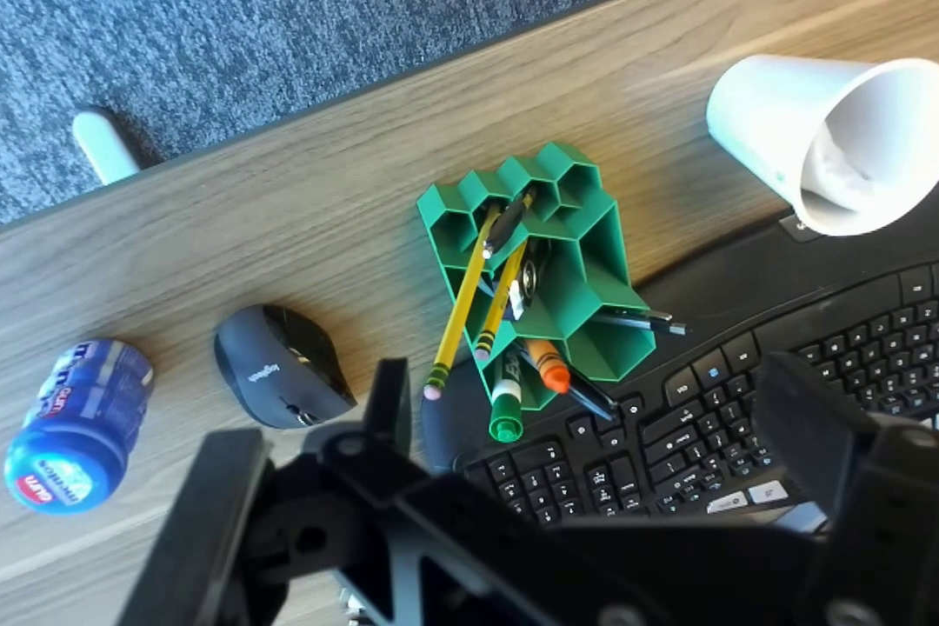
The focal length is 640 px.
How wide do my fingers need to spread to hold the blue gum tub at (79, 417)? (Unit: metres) 0.058 metres
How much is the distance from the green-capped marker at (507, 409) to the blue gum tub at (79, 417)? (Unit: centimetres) 22.6 centimetres
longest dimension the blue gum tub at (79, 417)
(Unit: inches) 4.2 inches
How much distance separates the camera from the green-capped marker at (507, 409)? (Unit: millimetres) 351 millimetres
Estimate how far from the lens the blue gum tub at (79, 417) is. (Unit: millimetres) 334 millimetres
